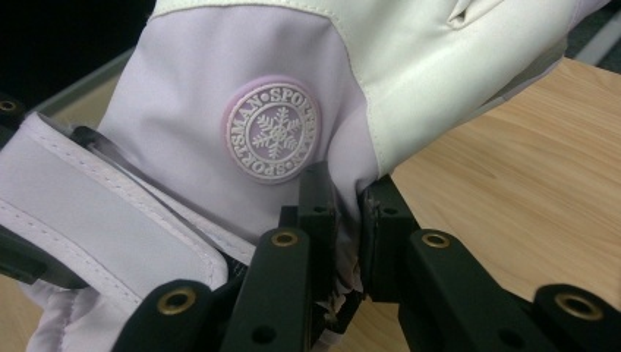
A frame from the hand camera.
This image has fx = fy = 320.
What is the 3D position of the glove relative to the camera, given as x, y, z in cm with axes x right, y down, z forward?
(-3.5, -2.2, 8.7)
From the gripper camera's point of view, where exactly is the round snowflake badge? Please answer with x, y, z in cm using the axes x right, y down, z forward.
(-1.1, -1.2, 9.0)
